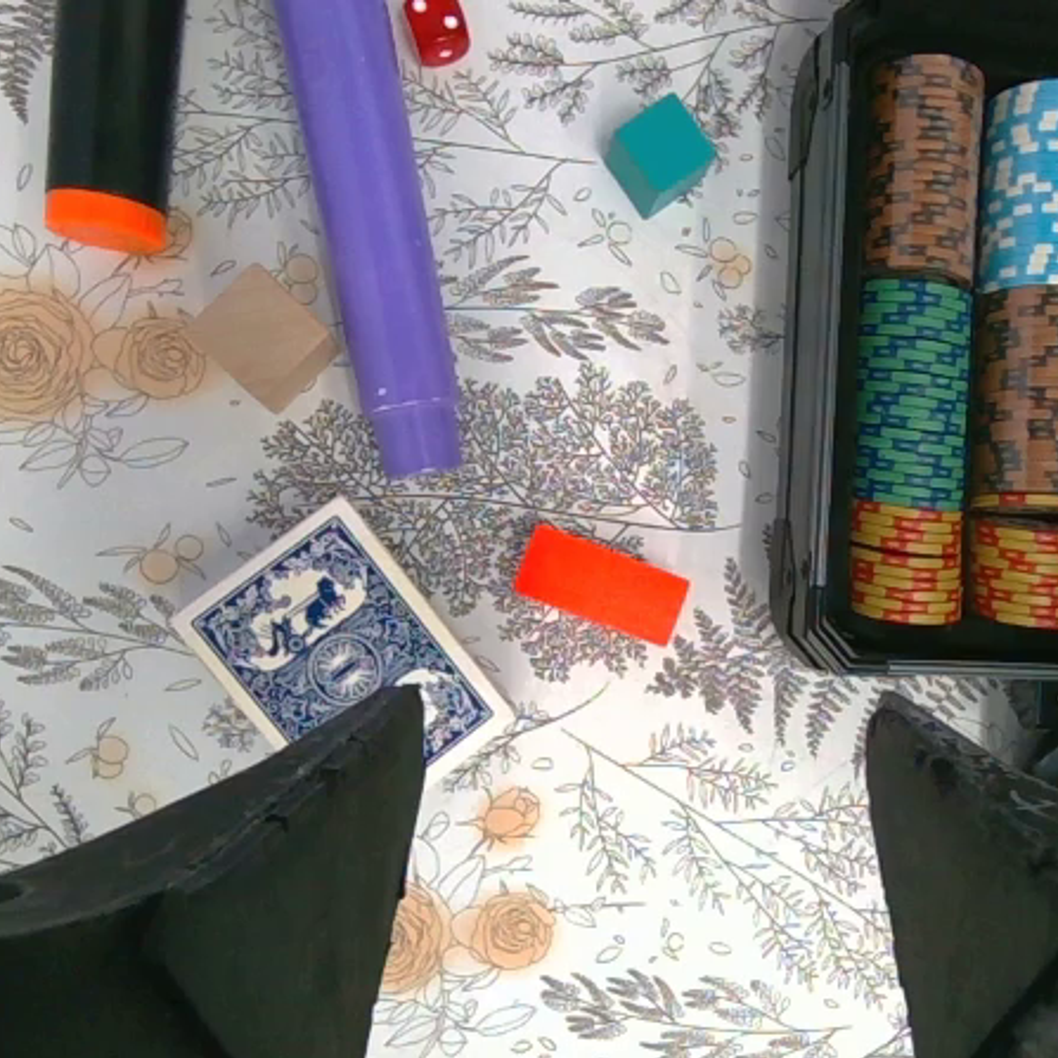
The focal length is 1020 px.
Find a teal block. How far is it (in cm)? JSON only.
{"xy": [659, 152], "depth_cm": 32.8}
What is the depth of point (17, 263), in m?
0.32
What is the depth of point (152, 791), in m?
0.33
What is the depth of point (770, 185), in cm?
36.0
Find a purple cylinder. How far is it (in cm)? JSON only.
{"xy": [344, 65], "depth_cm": 30.2}
